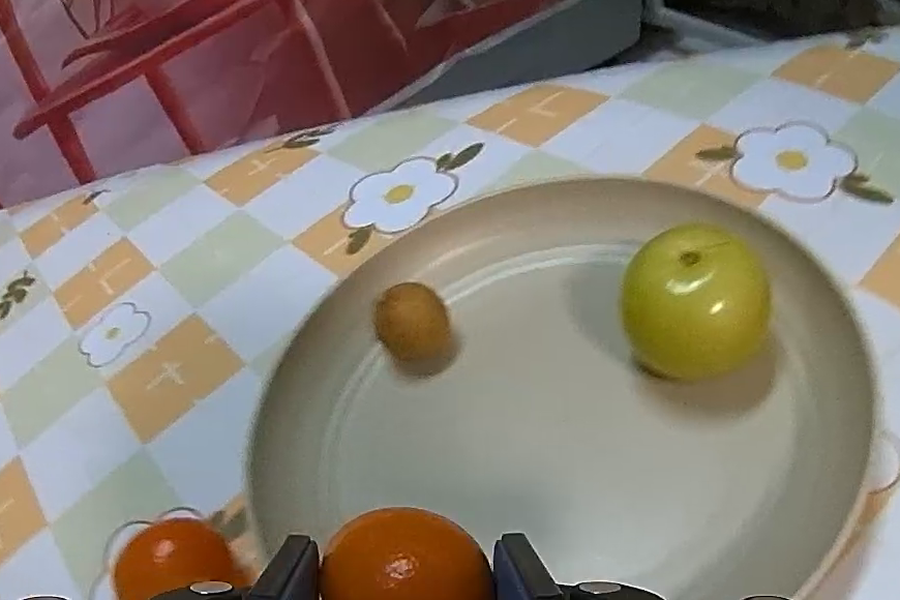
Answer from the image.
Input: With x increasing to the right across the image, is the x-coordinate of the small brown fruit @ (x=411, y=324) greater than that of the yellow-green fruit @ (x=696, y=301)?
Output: no
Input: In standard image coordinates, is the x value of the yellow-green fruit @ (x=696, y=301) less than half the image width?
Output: no
